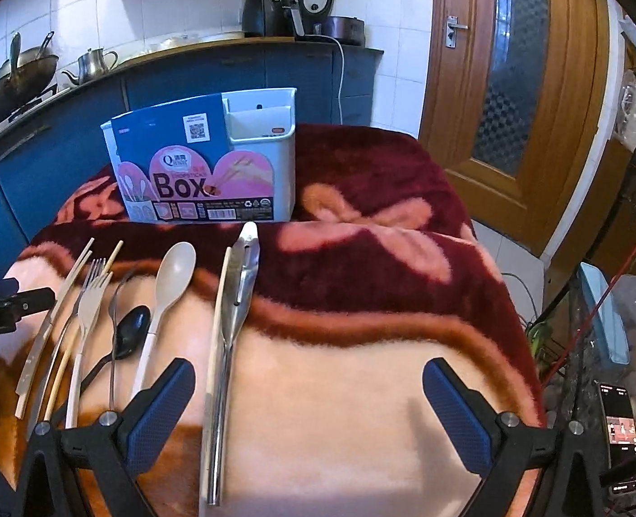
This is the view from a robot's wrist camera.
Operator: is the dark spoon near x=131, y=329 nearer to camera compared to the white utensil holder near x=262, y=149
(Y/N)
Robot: Y
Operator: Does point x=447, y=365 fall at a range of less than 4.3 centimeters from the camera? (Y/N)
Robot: N
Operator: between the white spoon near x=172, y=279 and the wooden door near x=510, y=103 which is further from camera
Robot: The farther one is the wooden door.
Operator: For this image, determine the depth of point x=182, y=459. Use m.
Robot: 0.099 meters.
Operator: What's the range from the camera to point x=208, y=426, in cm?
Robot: That's 11.3 centimeters.
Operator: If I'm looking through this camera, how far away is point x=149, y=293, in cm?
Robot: It's about 17.6 centimeters away.
